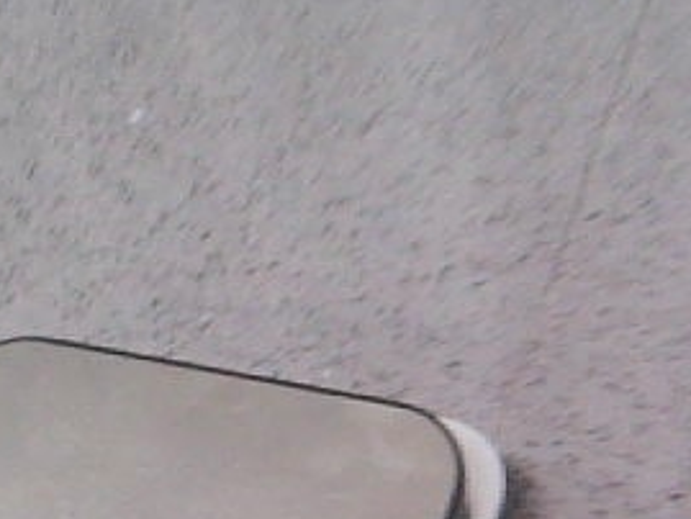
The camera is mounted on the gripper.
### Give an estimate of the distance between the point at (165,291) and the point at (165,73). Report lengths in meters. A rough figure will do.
0.10 meters

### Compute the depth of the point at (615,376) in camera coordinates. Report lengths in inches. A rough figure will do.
14 inches

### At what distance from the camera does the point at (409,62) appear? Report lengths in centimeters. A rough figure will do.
44 centimeters

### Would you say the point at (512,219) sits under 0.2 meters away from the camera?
no

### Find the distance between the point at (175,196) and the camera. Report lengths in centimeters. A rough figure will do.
41 centimeters

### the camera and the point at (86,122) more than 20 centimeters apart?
yes

